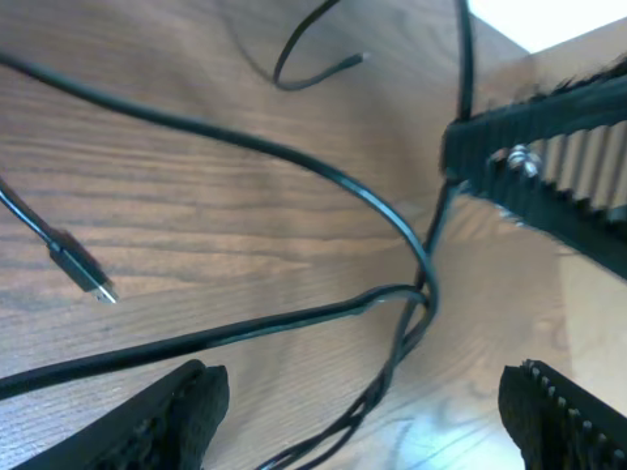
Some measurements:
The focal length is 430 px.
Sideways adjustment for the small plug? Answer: Best guess: 16 cm left.
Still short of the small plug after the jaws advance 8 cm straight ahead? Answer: yes
